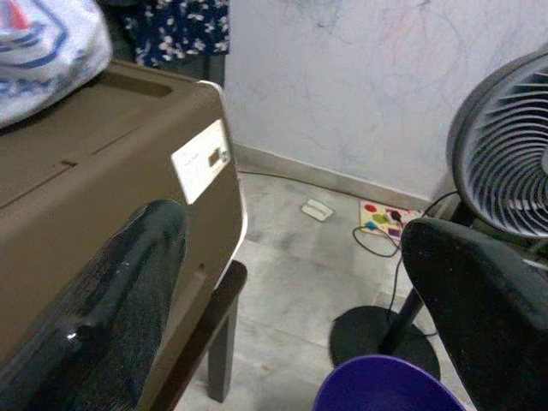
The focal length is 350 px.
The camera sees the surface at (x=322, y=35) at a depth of 1193 mm.
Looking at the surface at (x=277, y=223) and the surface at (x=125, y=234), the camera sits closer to the surface at (x=125, y=234).
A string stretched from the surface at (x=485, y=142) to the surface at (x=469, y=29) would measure 830 mm.
